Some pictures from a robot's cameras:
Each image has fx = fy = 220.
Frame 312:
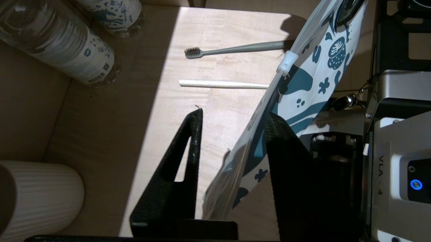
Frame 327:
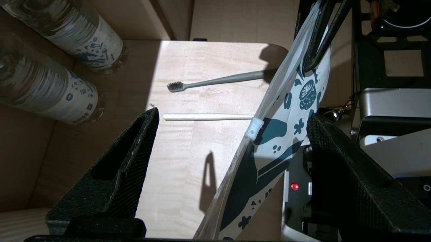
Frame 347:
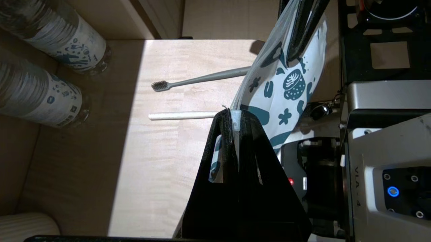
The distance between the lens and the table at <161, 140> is 0.313 meters.
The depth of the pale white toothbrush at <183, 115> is 0.312 meters.
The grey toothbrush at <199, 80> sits 0.324 meters from the camera.
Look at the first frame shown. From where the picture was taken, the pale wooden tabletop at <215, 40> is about 0.331 meters away.
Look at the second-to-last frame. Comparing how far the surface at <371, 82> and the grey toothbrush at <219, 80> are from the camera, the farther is the surface at <371, 82>.
